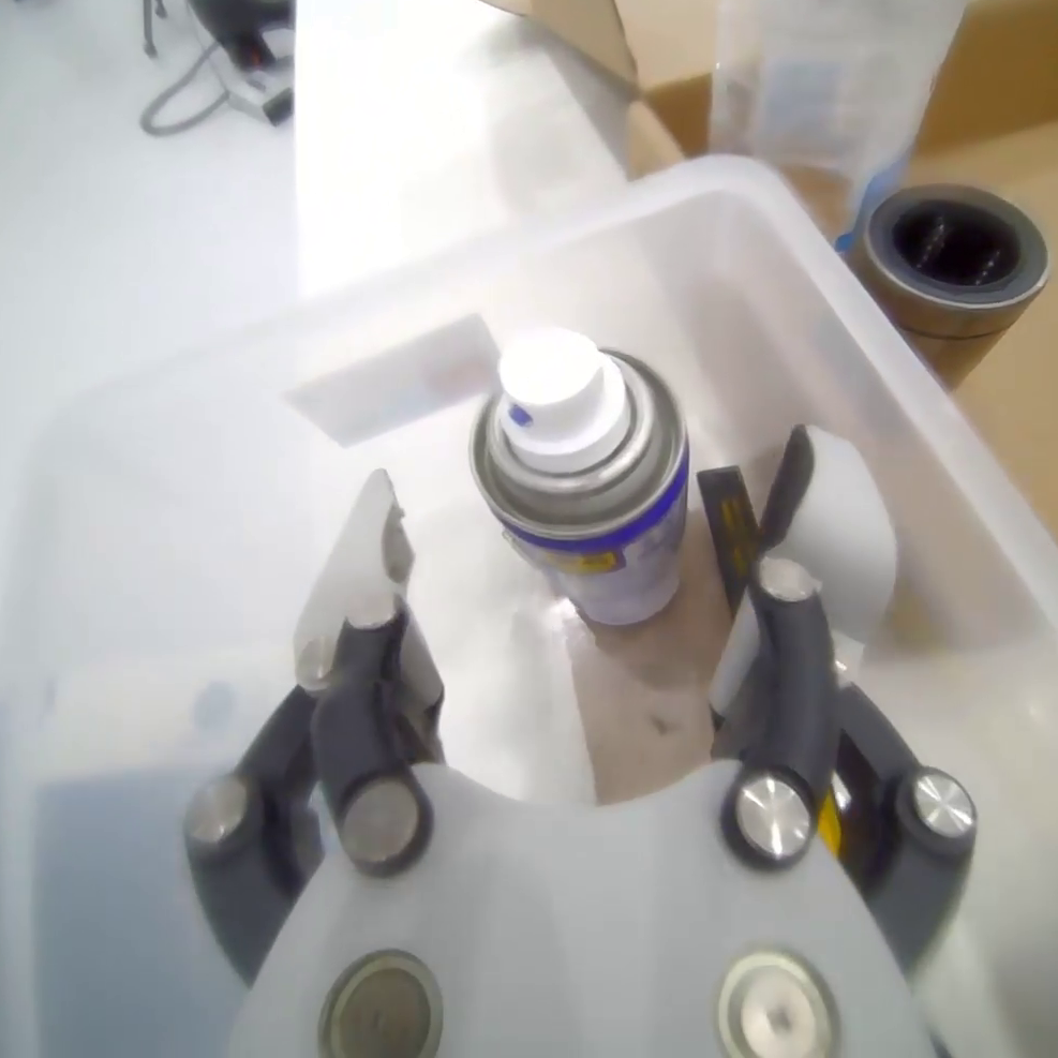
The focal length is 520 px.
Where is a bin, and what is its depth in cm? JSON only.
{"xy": [882, 353], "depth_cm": 9.8}
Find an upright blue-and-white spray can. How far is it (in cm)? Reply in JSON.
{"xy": [606, 561], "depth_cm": 10.4}
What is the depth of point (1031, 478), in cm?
17.5
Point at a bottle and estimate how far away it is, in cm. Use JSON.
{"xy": [828, 32], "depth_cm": 11.2}
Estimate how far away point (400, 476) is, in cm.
21.6
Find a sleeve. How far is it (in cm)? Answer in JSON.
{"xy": [951, 259], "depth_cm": 14.9}
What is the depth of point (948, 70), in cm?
21.4
